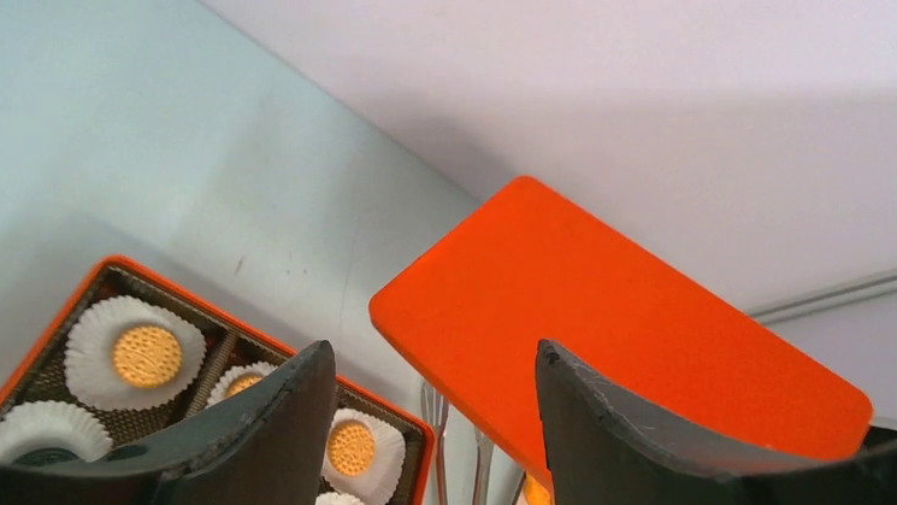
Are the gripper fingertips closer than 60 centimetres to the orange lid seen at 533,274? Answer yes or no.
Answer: yes
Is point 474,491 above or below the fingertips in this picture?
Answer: below
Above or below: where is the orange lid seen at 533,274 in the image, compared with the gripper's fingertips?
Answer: above
